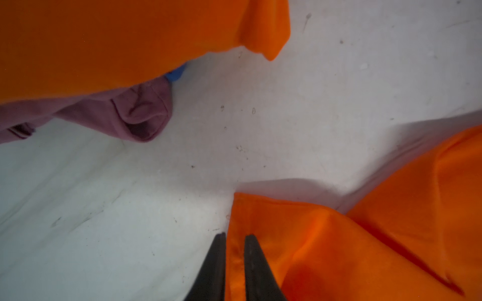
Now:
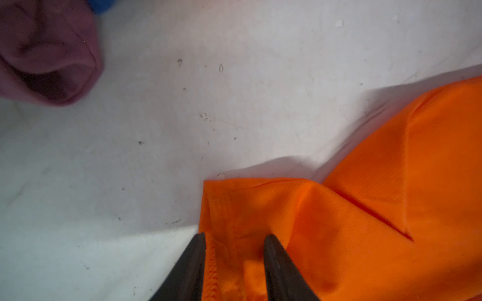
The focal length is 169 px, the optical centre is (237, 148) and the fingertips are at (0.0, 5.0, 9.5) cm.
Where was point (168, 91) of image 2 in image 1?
[213, 129]
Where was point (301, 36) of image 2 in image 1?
[325, 81]
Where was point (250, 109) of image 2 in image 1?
[278, 143]
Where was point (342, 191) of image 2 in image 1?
[369, 223]
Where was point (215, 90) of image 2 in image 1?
[248, 128]
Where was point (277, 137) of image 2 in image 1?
[302, 167]
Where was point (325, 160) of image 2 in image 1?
[353, 190]
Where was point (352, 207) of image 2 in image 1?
[374, 241]
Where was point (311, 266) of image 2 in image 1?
[332, 293]
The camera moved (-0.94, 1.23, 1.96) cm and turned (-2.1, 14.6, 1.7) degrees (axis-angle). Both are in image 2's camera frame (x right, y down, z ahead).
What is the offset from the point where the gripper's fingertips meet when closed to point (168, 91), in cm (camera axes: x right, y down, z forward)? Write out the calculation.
Same point in image 1: (213, 129)
Lens distortion: small
Corrected for the turn = (213, 129) rotated by (2.1, -14.6, -1.7) degrees = (165, 122)
Parallax in y = 122 - 91 = 31 px
Pixels from centre = 122 - 148 = -26 px
Depth = (focal length * move down - pixels from centre * move ahead) / parallax = (169 * 1.23 - (-26) * 1.96) / 31 = (207.87 - (-50.96)) / 31 = 258.83 / 31 = 8.3 cm
Right of the camera: about -3.4 cm
Down from the camera: about -2.6 cm
From the fingertips = (right, down, depth) - fingertips = (-3.4, -2.6, 8.3) - (0.0, 5.0, 9.5) = (-3.4, -7.6, -1.2) cm
Would the fingertips close on that exact spot? no
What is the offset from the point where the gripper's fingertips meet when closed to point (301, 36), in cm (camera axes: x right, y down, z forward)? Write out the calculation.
Same point in image 1: (325, 81)
Lens distortion: small
Corrected for the turn = (325, 81) rotated by (2.1, -14.6, -1.7) degrees = (275, 78)
Parallax in y = 78 - 36 = 42 px
Pixels from centre = 78 - 148 = -70 px
Depth = (focal length * move down - pixels from centre * move ahead) / parallax = (169 * 1.23 - (-70) * 1.96) / 42 = (207.87 - (-137.2)) / 42 = 345.07 / 42 = 8.2 cm
Right of the camera: about 3.1 cm
Down from the camera: about -5.1 cm
From the fingertips = (right, down, depth) - fingertips = (3.1, -5.1, 8.2) - (0.0, 5.0, 9.5) = (3.1, -10.1, -1.3) cm
Would the fingertips close on that exact spot? no
